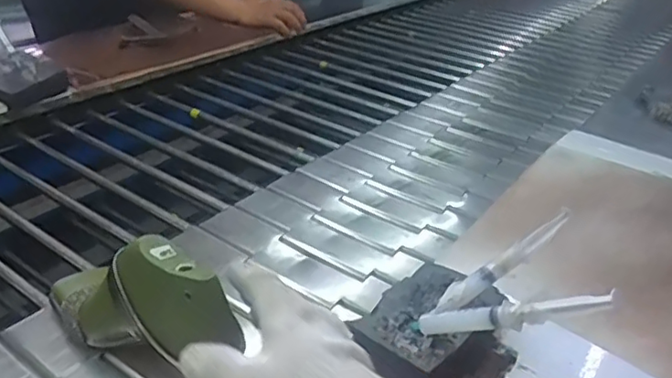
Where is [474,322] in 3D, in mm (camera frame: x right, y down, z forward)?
(104, 100, 458)

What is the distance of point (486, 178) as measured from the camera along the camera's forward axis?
921 mm

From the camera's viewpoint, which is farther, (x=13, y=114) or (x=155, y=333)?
(x=13, y=114)

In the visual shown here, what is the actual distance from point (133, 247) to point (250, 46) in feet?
3.15

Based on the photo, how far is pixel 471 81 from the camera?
1.29 m

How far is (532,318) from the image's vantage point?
16.80 inches

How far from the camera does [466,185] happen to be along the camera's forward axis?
35.69 inches

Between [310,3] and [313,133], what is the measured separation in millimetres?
1496

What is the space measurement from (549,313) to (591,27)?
1576 millimetres

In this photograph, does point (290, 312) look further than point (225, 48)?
No

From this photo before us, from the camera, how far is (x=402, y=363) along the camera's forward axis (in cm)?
46.2

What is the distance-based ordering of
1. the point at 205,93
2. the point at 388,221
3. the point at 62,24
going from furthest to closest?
the point at 62,24
the point at 205,93
the point at 388,221

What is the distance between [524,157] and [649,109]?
277 millimetres

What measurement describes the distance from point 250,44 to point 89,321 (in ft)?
3.08

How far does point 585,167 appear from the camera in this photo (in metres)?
0.87

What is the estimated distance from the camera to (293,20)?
1.40m

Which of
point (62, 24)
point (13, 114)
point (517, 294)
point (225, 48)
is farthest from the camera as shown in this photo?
point (62, 24)

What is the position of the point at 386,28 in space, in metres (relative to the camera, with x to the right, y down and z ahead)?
(0.136, -0.433, 1.645)

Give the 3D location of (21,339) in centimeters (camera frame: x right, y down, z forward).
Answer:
(-29.8, 14.2, 57.6)

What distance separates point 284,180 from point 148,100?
15.29 inches

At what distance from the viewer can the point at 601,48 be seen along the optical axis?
1577 mm

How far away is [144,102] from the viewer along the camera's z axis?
1.11m
